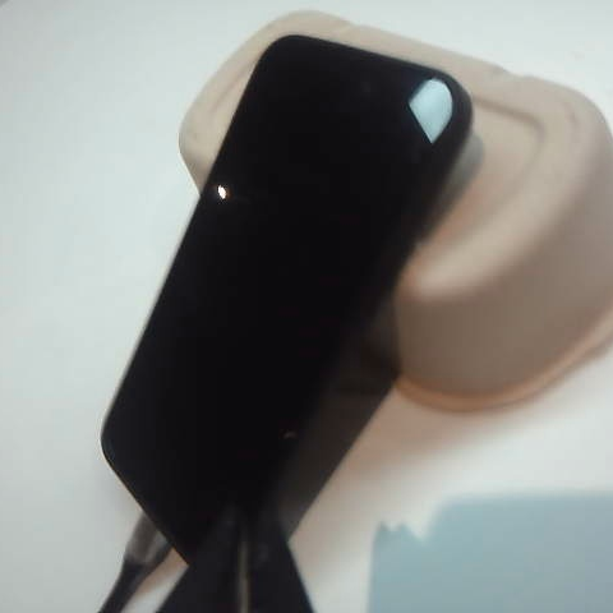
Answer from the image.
- What length does the black phone have (centimeters)?
- 15.9cm
